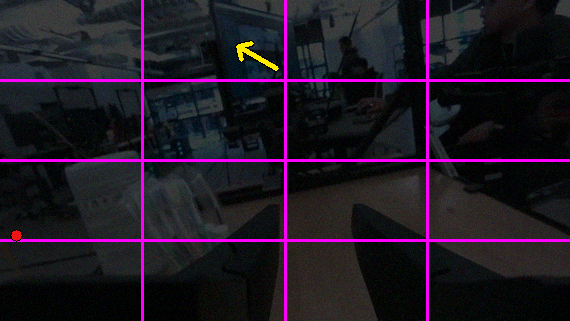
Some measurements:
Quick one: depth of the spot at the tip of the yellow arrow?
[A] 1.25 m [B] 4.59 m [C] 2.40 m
A

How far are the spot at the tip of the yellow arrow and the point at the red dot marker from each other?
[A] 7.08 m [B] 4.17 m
B

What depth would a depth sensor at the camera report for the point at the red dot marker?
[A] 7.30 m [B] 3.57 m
B

